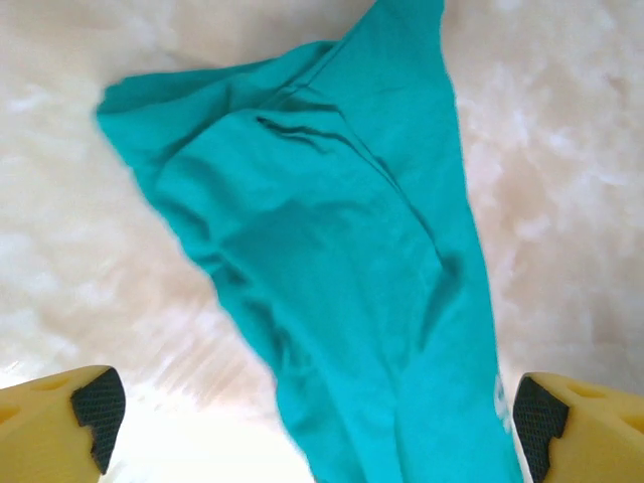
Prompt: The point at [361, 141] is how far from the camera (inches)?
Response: 7.9 in

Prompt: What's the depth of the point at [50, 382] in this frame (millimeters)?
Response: 82 mm

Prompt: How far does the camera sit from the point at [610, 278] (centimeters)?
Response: 27.7 cm

